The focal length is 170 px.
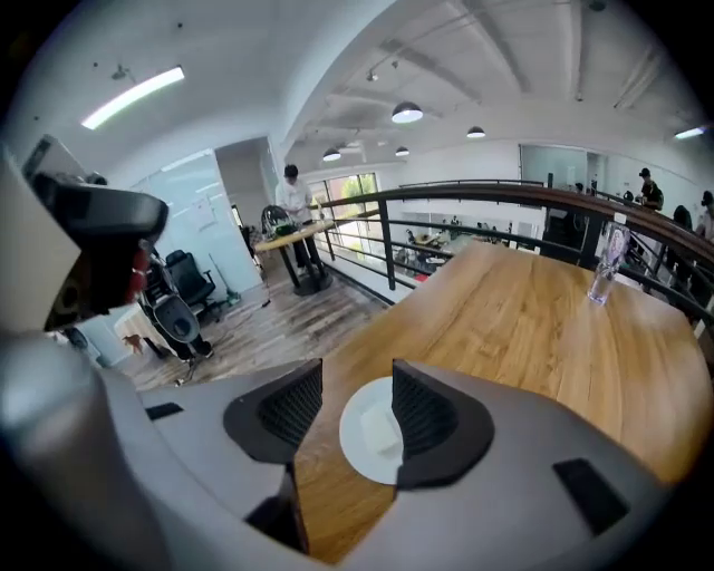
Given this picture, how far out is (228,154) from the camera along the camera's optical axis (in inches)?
84.39

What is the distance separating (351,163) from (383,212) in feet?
17.527

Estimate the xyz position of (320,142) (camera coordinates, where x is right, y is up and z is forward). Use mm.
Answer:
(-1156, 4401, 4389)

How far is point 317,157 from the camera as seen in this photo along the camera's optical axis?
15.001 ft

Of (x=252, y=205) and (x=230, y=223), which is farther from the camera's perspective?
(x=252, y=205)

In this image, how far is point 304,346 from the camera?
52.45 inches

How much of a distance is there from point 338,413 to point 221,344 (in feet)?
6.539

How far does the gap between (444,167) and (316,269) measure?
6.333 metres

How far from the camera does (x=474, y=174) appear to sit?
456.2 cm

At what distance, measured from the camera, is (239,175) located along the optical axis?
3498mm

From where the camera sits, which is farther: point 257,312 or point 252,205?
point 252,205

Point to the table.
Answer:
[524,325]

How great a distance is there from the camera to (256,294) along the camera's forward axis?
2.351m

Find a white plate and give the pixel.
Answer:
[348,446]

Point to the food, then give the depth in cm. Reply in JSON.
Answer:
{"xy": [377, 429], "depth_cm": 18.8}

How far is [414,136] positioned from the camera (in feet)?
16.101

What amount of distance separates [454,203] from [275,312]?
22.304ft

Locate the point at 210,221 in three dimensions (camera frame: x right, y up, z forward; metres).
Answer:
(-2.214, 0.904, 1.990)

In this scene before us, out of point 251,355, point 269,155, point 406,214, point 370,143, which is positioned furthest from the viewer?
point 406,214

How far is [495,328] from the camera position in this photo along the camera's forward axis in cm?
27.8
